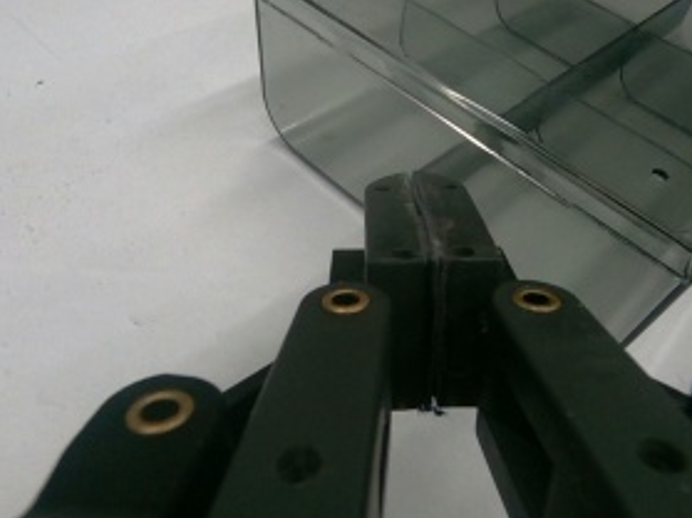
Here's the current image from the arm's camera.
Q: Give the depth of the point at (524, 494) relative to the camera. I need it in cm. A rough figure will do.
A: 7cm
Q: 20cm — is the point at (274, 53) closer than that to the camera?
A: yes
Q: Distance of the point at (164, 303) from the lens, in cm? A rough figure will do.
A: 13cm
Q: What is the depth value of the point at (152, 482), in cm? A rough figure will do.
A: 5cm
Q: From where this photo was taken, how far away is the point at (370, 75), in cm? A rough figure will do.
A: 12cm
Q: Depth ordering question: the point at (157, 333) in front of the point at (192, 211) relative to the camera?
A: yes
